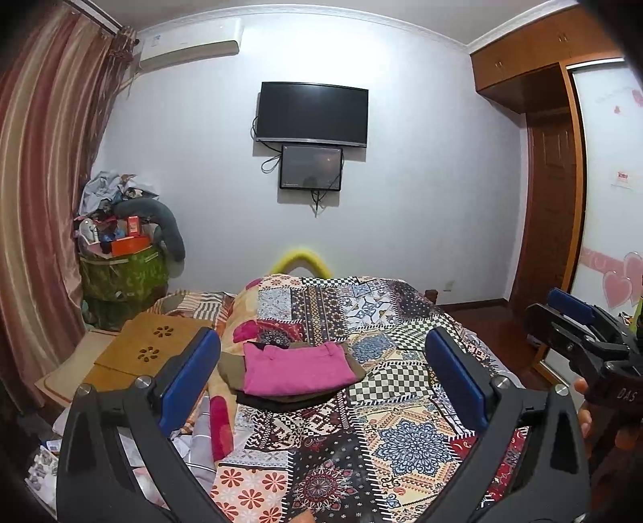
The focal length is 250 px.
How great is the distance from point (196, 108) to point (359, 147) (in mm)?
1208

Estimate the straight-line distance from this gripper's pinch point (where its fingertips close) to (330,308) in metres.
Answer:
0.788

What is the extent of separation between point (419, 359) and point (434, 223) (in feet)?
4.860

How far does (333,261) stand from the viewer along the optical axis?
1773 mm

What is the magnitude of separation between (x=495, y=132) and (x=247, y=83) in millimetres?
2144

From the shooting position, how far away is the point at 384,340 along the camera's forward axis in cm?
66.0

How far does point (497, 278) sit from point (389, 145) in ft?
5.606

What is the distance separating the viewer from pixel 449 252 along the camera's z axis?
6.214 feet

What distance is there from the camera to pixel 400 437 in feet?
1.051

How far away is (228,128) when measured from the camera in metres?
1.434

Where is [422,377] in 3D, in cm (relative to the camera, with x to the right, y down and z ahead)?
(24.1, 28.6, 51.7)

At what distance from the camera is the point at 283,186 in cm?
152.7

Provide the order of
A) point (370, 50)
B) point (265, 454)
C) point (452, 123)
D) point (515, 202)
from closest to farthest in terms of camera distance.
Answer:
point (265, 454)
point (370, 50)
point (452, 123)
point (515, 202)

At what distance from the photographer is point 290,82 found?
1.337 meters

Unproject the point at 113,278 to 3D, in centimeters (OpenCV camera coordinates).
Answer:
(-129.3, 11.6, 112.1)

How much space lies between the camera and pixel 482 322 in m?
1.865

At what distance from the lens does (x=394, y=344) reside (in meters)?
0.629

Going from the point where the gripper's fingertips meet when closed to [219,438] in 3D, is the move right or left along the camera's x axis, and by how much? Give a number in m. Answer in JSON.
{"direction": "left", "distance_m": 0.209}

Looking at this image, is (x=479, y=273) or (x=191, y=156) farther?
(x=479, y=273)

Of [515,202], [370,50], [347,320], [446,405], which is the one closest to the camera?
[446,405]

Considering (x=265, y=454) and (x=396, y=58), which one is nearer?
(x=265, y=454)

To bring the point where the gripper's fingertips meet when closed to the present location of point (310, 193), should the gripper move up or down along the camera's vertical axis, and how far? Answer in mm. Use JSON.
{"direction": "up", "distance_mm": 476}

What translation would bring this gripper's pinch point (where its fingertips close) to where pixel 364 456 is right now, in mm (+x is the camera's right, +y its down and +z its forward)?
(64, 269, 158)

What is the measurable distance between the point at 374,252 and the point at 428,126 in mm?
1075

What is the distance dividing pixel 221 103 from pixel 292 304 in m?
1.469

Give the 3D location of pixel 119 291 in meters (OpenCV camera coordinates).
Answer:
(-1.276, 0.203, 1.150)

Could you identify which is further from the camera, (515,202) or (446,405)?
(515,202)
